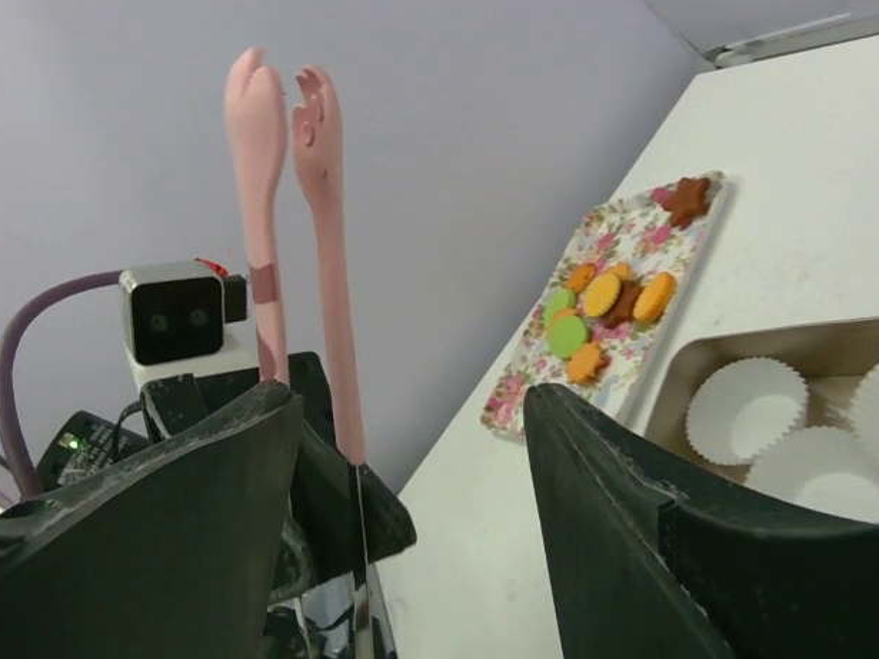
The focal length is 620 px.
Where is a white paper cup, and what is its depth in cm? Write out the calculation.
Pixel: (749, 402)
Opposite edges: (692, 444), (797, 372)
Apparent size = sqrt((797 - 692)^2 + (444 - 372)^2) = 127 px
True size: about 7.7 cm
Distance from the camera = focal length * true size / apparent size = 620 * 7.7 / 127 = 37.6 cm
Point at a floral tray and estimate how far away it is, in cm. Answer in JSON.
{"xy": [626, 233], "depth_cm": 67.3}
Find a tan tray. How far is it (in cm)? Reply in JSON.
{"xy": [833, 350], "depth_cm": 35.3}
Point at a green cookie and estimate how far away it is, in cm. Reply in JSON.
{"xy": [568, 330], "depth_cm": 62.9}
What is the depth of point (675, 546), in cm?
6.7
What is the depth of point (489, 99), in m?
0.744
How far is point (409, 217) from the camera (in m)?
0.755
